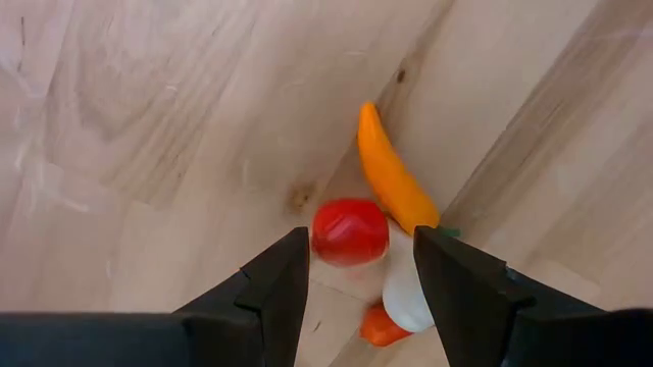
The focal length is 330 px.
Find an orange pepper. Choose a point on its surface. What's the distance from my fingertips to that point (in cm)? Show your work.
Where the fingertips would meet: pixel (359, 244), depth ≈ 11.0 cm
Orange pepper: pixel (394, 182), depth ≈ 11.4 cm
Forward = object depth - fingertip depth = 11.4 - 11.0 = 0.4 cm
Right of the fingertips ≈ 1.2 cm
Down from the fingertips ≈ -2.0 cm
Total distance = sqrt(forward^2 + right^2 + down^2) = sqrt(0.4^2 + 1.2^2 + (-2.0)^2) = 2.4 cm
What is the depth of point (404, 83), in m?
0.112
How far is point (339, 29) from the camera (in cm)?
10.4
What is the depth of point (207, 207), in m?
0.122
